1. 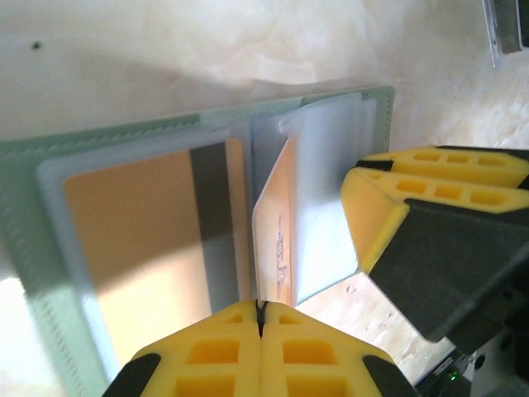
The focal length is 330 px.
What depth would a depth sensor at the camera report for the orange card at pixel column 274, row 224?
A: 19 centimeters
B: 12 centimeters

B

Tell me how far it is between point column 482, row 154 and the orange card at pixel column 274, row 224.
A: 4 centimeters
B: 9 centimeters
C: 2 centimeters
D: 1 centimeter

B

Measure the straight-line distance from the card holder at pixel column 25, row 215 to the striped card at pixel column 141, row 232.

3 centimeters

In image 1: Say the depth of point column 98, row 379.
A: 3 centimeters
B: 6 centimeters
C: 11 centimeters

C

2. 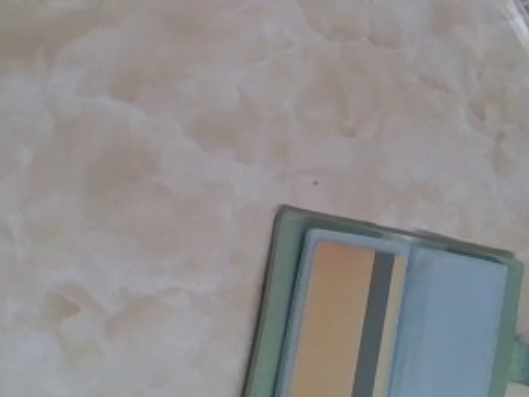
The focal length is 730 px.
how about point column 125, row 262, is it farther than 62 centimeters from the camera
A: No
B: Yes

A

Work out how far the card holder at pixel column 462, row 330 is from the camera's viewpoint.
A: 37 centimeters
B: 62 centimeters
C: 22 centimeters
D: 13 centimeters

A

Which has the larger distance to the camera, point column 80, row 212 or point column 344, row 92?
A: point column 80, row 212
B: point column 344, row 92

B

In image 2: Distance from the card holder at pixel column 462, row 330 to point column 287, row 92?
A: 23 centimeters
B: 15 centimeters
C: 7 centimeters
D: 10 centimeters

B

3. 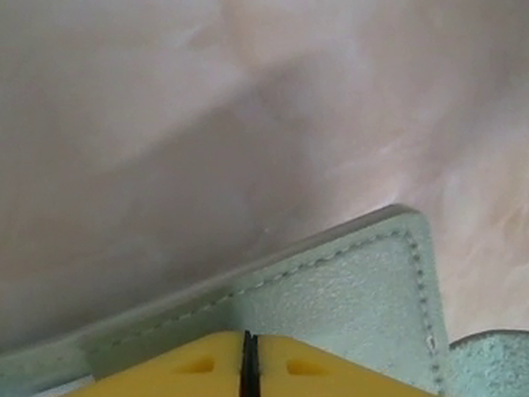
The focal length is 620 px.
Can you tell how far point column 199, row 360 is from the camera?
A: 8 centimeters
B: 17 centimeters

A

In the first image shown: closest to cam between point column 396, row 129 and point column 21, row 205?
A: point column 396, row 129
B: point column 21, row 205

B

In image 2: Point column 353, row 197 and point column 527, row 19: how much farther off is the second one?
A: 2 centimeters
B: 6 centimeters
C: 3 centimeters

B

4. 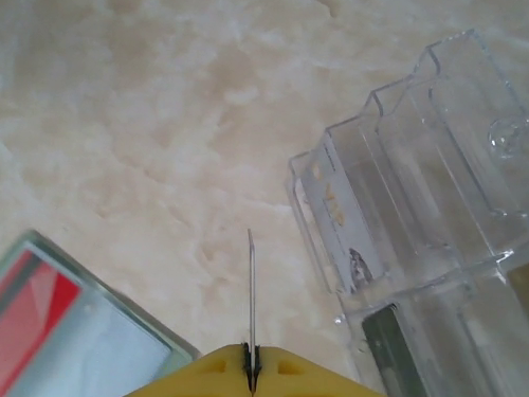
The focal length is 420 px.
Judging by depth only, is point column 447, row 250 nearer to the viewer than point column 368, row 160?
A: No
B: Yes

B

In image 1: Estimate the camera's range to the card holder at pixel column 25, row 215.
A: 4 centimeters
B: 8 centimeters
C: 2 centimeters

B

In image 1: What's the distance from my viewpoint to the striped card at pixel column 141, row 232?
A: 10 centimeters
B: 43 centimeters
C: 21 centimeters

A

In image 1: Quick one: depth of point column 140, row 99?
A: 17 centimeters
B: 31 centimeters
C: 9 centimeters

C

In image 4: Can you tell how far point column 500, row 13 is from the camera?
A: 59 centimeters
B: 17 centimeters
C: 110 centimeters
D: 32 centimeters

D

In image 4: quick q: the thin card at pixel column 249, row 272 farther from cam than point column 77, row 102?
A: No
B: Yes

A

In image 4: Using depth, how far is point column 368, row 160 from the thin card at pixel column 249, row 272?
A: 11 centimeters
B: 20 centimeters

A

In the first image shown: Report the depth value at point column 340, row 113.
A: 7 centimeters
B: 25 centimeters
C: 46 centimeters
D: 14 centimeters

D

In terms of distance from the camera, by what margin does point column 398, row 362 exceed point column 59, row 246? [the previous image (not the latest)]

2 centimeters

